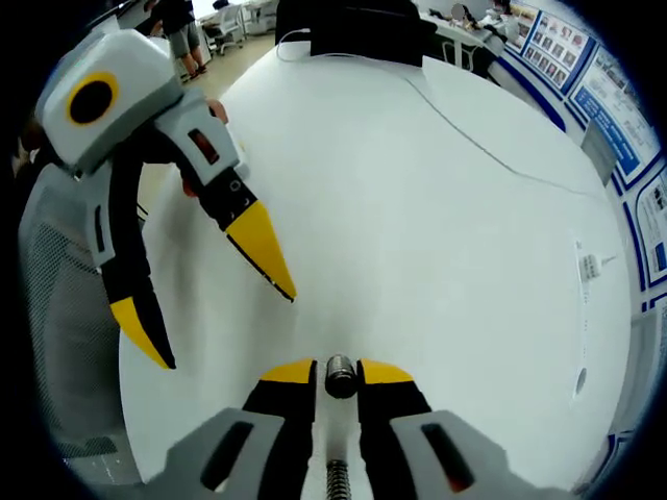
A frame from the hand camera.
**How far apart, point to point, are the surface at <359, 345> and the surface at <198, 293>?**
13.2 centimetres.

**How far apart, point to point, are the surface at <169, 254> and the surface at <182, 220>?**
3.6 centimetres.

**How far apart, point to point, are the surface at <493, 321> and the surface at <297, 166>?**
22.9 centimetres.

